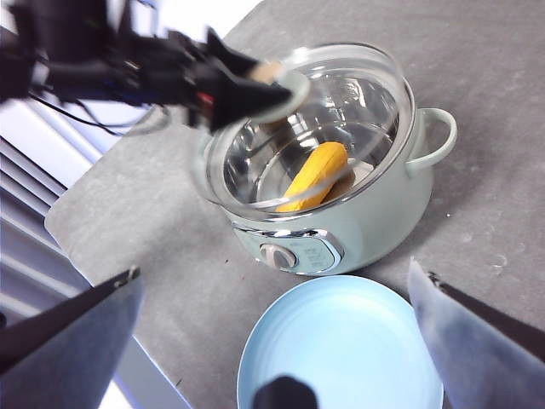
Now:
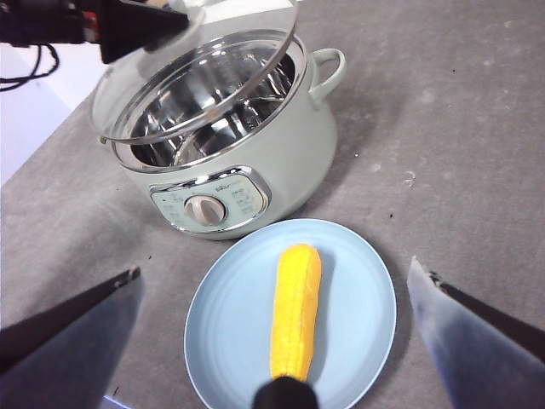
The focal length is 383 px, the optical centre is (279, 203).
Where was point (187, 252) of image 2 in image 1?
[259, 268]
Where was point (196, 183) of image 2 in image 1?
[274, 235]
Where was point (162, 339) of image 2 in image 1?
[223, 349]
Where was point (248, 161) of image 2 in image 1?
[327, 225]
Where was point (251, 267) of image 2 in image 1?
[312, 308]
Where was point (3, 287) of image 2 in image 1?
[107, 246]
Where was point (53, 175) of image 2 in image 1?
[159, 142]
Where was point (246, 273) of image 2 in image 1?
[306, 312]
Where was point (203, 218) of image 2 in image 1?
[274, 263]
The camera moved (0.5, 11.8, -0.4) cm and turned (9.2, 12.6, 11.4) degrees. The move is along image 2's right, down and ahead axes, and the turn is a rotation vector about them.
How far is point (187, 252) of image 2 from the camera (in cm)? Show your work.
Match in image 1: (259, 268)
Lens distortion: small
Corrected for the turn = (259, 268) rotated by (-9.2, -12.6, -11.4) degrees = (191, 349)
Disparity in y = 349 - 252 = 97 px
Pixels from centre = 349 - 203 = 146 px
Depth = (focal length × move down - pixels from centre × move ahead) / disparity = (383 × 11.8 - 146 × (-0.4)) / 97 = (4519.4 - (-58.4)) / 97 = 4577.8 / 97 = 47.2 cm
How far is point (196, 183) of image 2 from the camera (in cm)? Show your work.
Match in image 1: (274, 235)
Lens distortion: small
Corrected for the turn = (274, 235) rotated by (-9.2, -12.6, -11.4) degrees = (200, 309)
Disparity in y = 309 - 183 = 126 px
Pixels from centre = 309 - 203 = 106 px
Depth = (focal length × move down - pixels from centre × move ahead) / disparity = (383 × 11.8 - 106 × (-0.4)) / 126 = (4519.4 - (-42.4)) / 126 = 4561.8 / 126 = 36.2 cm
